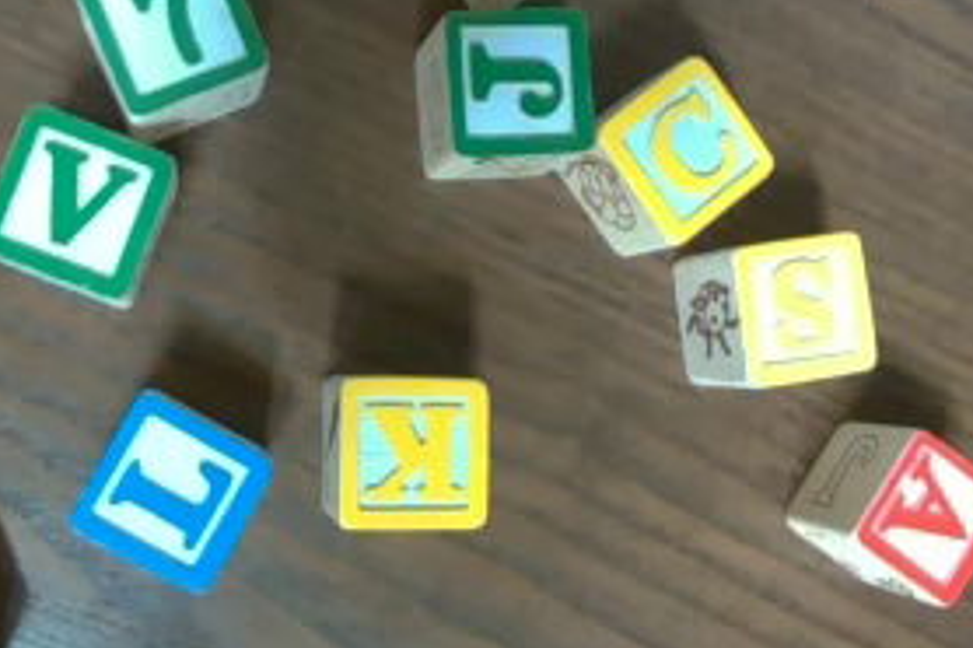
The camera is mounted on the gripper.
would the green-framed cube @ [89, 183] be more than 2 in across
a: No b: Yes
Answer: a: No
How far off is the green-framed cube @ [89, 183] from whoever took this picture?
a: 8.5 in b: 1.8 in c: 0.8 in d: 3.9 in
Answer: a: 8.5 in
